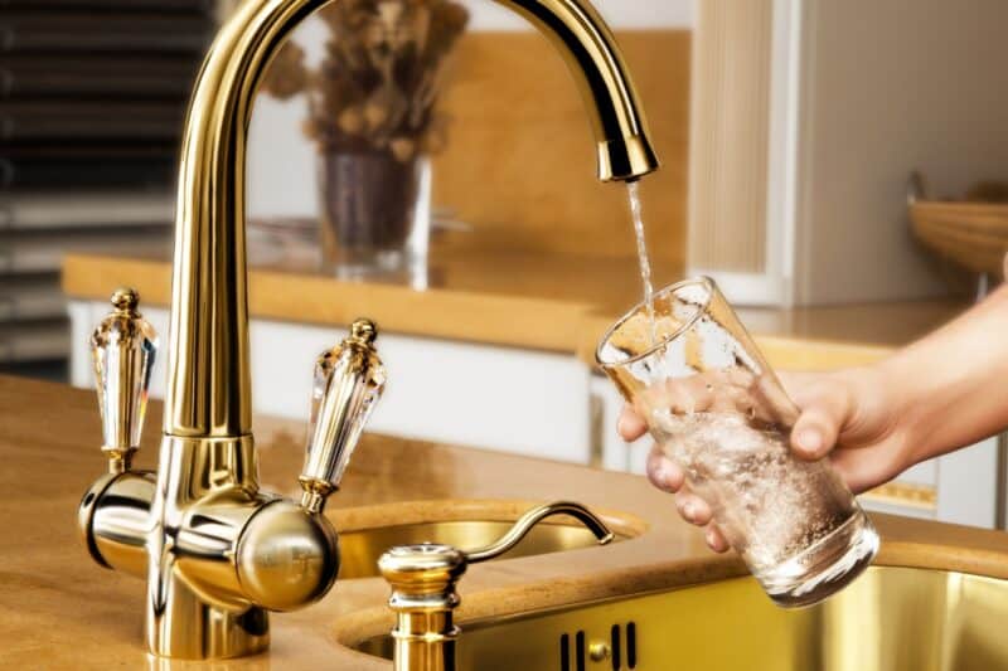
I'd like the distance from the camera to the crystal handle insert at (340, 411). Tell me briefly. Answer: 108 centimeters from the camera.
Measure the point at (61, 505) to the point at (858, 463), straight line. Answer in a sentence. Answer: That's roughly 39 centimeters.
Which is more close to camera, the point at (974, 340) or the clear glass tumbler? Answer in a sentence. Answer: The clear glass tumbler is nearer.
Tell me the distance between the crystal handle insert at (340, 411) and the clear glass tumbler at (737, 441). Tell me briefly. Answer: Around 18 centimeters.
